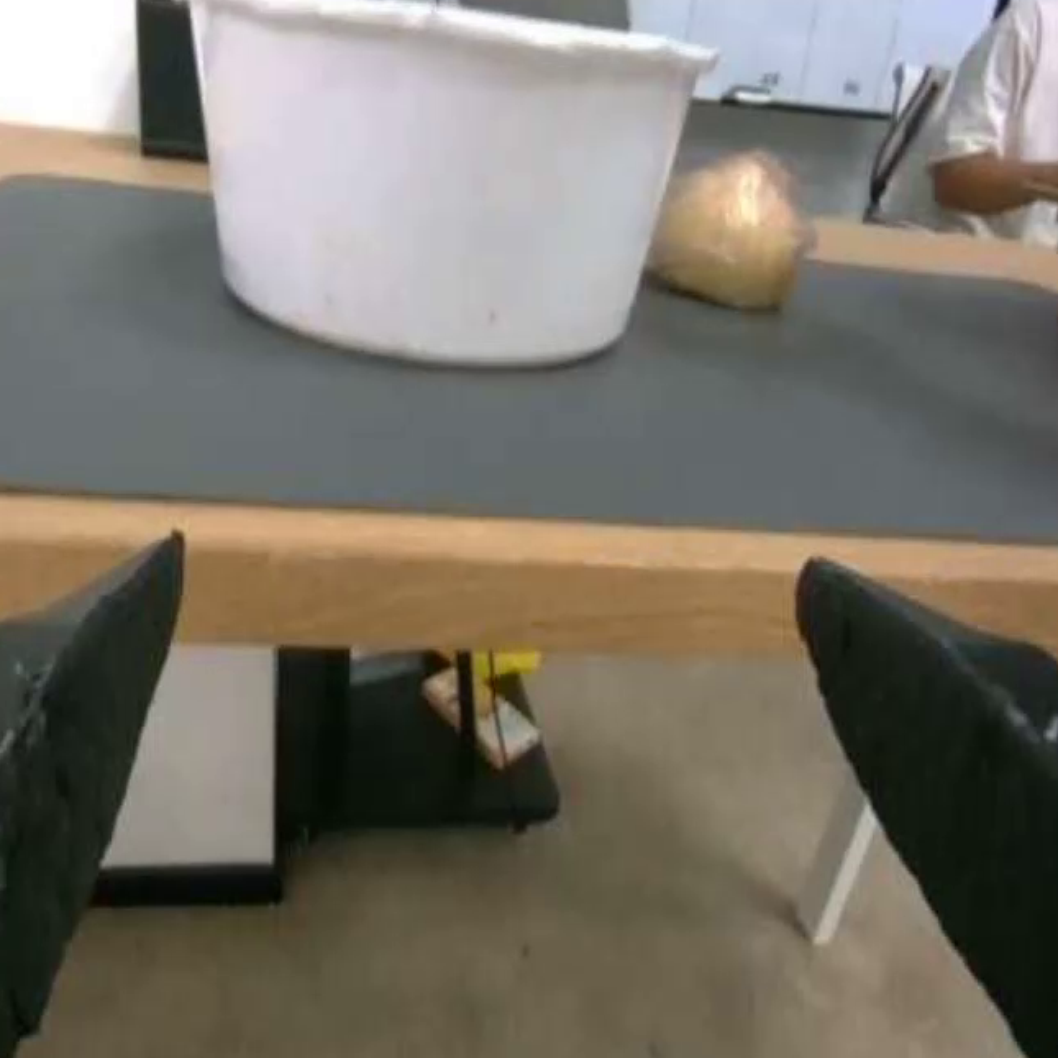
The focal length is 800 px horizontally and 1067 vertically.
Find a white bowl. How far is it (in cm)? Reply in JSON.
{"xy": [440, 177], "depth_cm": 28.7}
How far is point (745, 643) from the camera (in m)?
0.248
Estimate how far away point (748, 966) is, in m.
1.142
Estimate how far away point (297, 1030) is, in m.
1.009
